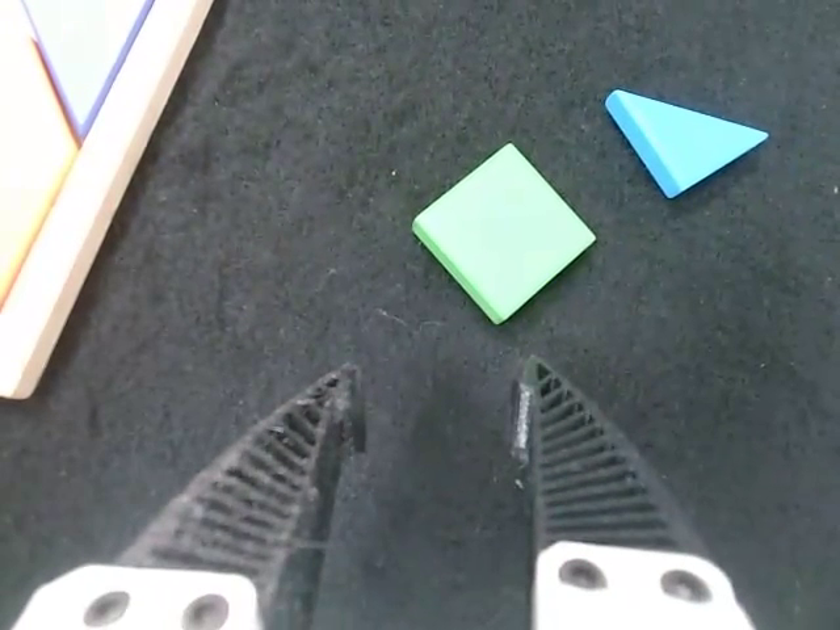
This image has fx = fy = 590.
the green square measured width:
4 cm
distance camera to the light blue triangle:
17 cm
depth of the green square:
16 cm
